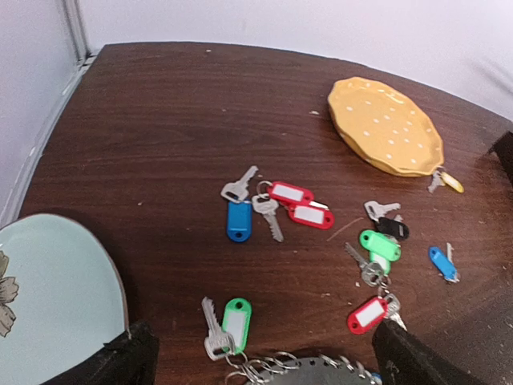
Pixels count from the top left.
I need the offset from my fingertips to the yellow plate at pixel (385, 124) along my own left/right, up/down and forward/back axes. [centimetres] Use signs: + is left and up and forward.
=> [-17.6, 3.5, 32.1]
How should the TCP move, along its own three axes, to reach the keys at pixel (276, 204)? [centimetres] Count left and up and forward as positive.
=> [-0.9, -3.3, 18.5]
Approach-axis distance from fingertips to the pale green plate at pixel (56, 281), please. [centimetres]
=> 7.3
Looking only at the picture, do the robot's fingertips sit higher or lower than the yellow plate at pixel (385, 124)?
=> Lower
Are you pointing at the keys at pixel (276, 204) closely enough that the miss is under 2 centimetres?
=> No
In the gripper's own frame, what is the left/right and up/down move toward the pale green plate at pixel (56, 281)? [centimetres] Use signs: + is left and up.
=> [19.0, -5.8]
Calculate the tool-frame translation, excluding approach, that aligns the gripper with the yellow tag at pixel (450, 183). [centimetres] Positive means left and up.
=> [-27.9, -3.4]
